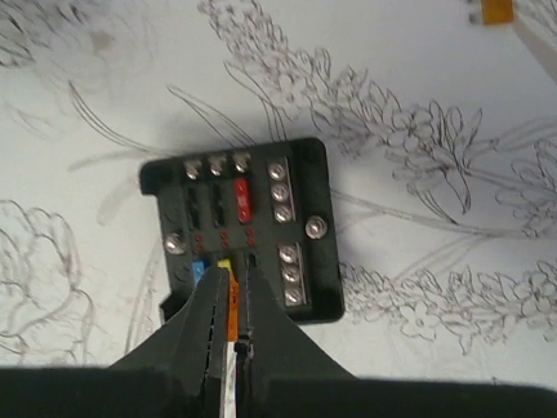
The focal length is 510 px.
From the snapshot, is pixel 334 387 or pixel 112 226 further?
pixel 112 226

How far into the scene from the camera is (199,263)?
0.240 meters

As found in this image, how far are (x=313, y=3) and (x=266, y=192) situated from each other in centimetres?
9.9

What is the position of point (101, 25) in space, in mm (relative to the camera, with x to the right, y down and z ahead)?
(-95, -99, 265)

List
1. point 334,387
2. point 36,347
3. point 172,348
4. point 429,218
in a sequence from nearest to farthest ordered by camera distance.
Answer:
point 334,387 → point 172,348 → point 429,218 → point 36,347

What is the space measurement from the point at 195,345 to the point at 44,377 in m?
0.054

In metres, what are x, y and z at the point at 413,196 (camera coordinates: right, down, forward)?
(0.067, -0.006, 0.259)

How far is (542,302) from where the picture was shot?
0.258m

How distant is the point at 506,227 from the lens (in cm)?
25.6

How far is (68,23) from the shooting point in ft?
0.876

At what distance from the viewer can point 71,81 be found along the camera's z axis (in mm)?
269

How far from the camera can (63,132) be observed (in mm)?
272

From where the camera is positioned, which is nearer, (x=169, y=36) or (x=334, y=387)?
(x=334, y=387)

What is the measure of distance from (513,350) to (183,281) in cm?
16.9

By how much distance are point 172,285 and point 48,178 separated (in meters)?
0.096

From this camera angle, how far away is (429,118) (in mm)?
255

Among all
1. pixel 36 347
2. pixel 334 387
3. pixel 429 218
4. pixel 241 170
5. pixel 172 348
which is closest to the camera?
pixel 334 387

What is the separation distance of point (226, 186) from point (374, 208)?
0.251 feet

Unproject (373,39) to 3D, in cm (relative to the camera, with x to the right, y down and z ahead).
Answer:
(4.6, -8.3, 25.4)

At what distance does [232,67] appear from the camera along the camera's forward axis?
0.261 metres

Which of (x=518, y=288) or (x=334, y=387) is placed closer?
(x=334, y=387)

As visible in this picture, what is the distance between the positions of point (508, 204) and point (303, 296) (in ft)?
0.361

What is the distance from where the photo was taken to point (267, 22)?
0.258m
